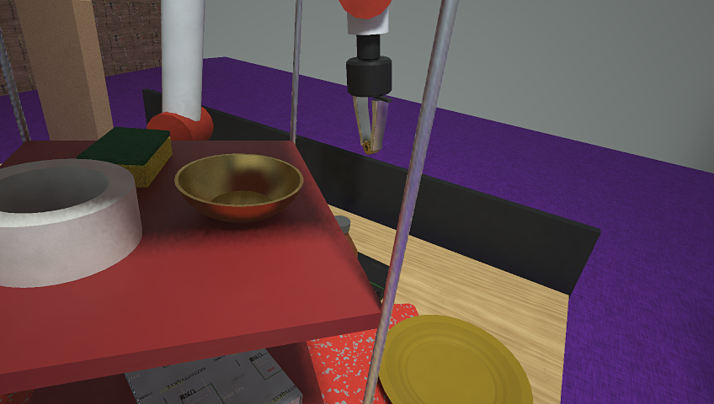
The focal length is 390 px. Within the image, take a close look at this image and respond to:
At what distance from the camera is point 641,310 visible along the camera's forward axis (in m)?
1.785

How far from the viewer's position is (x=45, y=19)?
141.8cm

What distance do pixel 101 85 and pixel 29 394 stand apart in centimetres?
134.4

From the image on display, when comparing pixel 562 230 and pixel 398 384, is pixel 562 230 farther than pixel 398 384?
Yes

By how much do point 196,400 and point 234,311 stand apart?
0.824 feet

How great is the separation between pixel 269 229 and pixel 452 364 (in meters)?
0.370

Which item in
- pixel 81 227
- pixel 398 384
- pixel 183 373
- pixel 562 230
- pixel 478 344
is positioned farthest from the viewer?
pixel 562 230

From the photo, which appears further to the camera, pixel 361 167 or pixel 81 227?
pixel 361 167

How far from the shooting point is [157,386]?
17.87 inches

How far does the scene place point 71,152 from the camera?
45.5cm

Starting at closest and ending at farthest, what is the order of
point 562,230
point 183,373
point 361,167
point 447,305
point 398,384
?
1. point 183,373
2. point 398,384
3. point 447,305
4. point 562,230
5. point 361,167

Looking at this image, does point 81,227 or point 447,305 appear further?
point 447,305

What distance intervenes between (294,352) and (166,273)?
0.982ft

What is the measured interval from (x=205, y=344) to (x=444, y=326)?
460mm

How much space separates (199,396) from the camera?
1.474ft

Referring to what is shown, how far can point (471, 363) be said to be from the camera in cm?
57.9

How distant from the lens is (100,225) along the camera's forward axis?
27.6 centimetres

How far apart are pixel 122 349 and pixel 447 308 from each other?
1.801 feet

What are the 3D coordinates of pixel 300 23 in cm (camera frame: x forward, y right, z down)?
(50.3, -7.3, -22.9)

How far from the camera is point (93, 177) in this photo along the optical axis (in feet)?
1.072

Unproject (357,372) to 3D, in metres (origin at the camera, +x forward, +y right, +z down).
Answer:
(0.546, 0.001, 0.237)

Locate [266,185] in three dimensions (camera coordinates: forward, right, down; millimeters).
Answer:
(419, -96, -17)

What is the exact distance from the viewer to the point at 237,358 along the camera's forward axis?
19.68 inches
